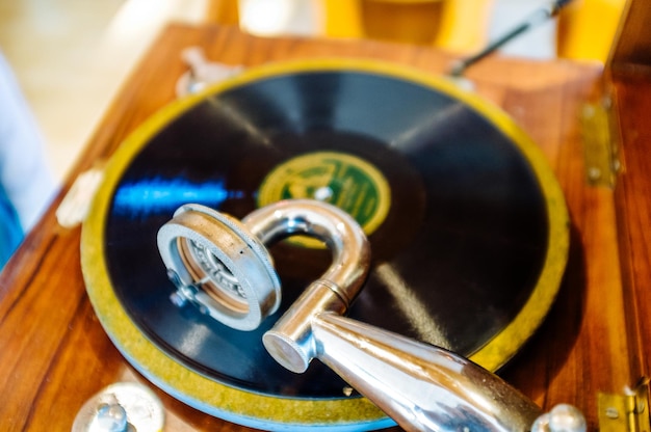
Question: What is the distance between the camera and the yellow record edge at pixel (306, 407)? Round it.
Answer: around 0.46 m

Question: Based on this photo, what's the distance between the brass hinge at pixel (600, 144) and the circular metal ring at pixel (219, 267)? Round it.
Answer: around 0.26 m

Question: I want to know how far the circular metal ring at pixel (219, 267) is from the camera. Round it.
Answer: around 0.48 m

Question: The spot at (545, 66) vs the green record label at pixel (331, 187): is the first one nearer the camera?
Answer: no

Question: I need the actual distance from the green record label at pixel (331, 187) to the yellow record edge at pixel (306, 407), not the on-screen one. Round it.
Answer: around 0.15 m

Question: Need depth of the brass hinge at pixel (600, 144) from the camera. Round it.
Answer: around 0.60 m

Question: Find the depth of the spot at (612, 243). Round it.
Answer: around 0.54 m

